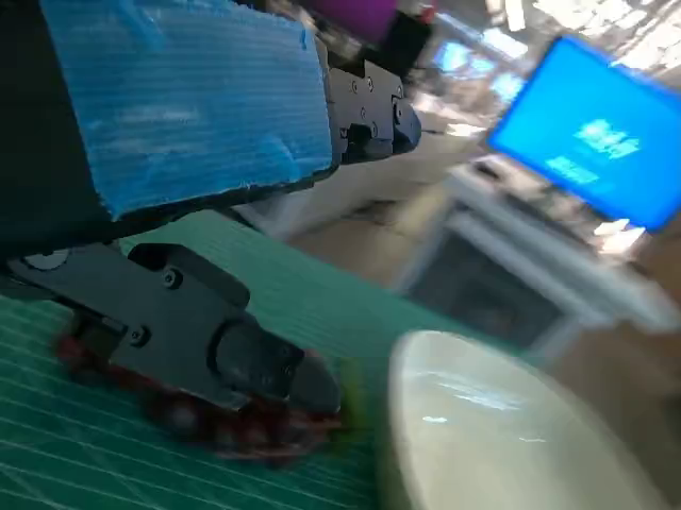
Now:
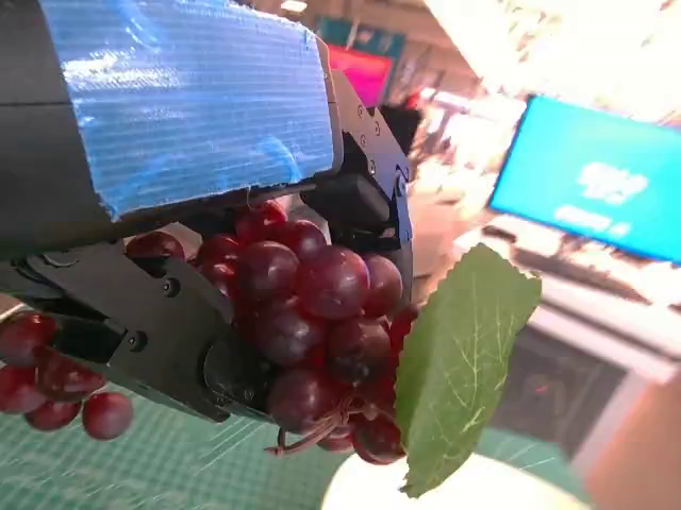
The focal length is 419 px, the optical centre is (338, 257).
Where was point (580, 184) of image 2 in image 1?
[578, 137]
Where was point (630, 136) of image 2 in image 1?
[638, 99]
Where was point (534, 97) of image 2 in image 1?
[560, 39]
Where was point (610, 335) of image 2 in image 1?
[564, 281]
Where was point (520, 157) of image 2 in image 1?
[530, 98]
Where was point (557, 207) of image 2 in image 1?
[550, 156]
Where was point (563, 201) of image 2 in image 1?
[558, 151]
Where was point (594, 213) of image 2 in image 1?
[582, 168]
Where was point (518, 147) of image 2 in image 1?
[532, 91]
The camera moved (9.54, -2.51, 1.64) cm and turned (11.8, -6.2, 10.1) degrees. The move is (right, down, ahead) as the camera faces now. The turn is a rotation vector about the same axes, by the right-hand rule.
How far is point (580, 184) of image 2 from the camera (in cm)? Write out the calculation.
Match in image 1: (578, 137)
Lens distortion: small
Corrected for the turn = (578, 137) rotated by (-11.8, 6.2, -10.1) degrees = (610, 177)
Disparity in x = 610 - 580 = 30 px
Pixels from centre = 610 - 338 = 272 px
Depth = (focal length * move right - pixels from centre * move ahead) / disparity = (419 * 9.54 - 272 * 1.64) / 30 = (3997.26 - 446.08) / 30 = 3551.18 / 30 = 118.4 cm
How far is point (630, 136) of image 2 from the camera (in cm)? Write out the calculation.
Match in image 1: (638, 99)
Lens distortion: small
Corrected for the turn = (638, 99) rotated by (-11.8, 6.2, -10.1) degrees = (661, 129)
Disparity in x = 661 - 630 = 31 px
Pixels from centre = 661 - 338 = 323 px
Depth = (focal length * move right - pixels from centre * move ahead) / disparity = (419 * 9.54 - 323 * 1.64) / 31 = (3997.26 - 529.72) / 31 = 3467.54 / 31 = 111.9 cm
